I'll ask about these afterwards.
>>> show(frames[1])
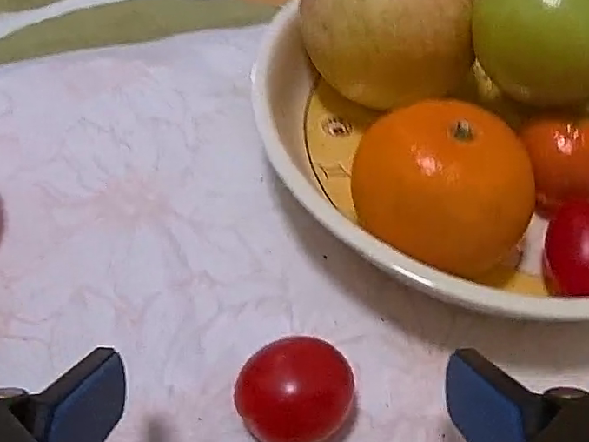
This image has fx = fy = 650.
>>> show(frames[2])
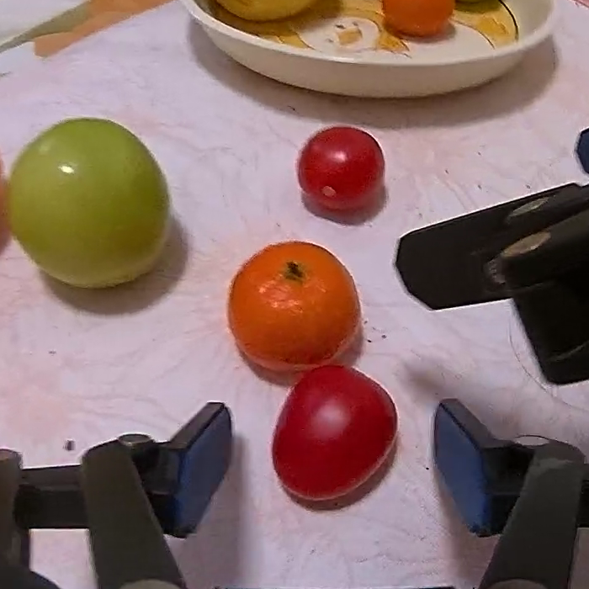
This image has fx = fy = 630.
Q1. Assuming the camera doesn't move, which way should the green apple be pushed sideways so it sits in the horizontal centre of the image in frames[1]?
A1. Left

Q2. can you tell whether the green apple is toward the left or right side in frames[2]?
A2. Left

